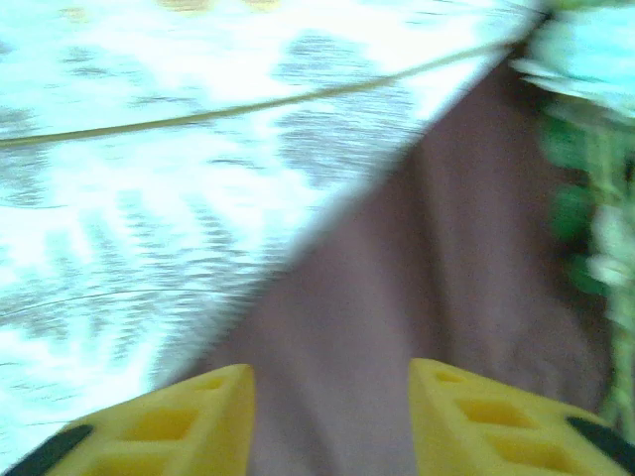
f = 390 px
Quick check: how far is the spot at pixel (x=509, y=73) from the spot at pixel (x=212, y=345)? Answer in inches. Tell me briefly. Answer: Roughly 10.0 in in a straight line.
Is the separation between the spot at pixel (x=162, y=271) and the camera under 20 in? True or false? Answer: True
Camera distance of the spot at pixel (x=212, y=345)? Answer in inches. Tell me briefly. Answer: 8.1 in.
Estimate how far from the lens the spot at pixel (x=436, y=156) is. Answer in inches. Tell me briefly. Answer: 9.5 in.
